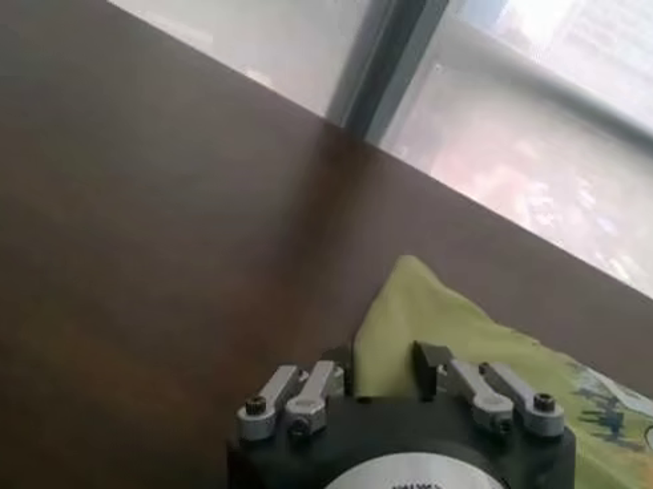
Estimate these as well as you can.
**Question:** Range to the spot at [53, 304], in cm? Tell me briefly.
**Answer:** The range from the camera to the spot at [53, 304] is 20.4 cm.

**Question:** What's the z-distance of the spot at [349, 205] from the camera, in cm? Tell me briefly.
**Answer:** The spot at [349, 205] lies at roughly 38.3 cm from the camera.

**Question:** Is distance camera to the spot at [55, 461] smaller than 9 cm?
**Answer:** no

